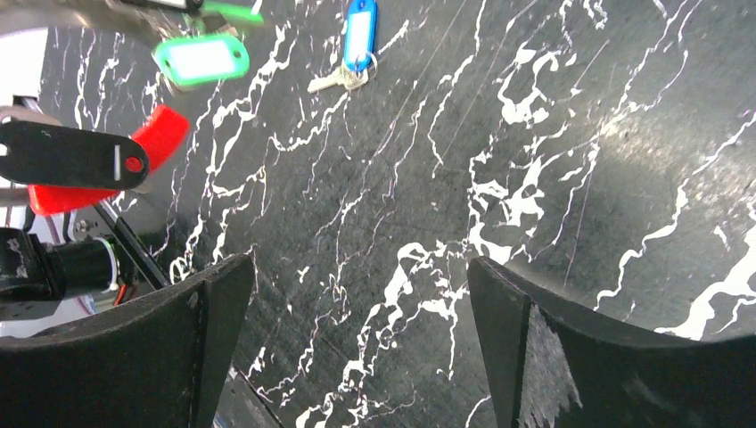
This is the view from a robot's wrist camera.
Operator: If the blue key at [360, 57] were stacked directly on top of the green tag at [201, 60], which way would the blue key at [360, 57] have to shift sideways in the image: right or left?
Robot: left
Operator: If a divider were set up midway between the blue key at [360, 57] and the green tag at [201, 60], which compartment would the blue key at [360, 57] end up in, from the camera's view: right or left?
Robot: right
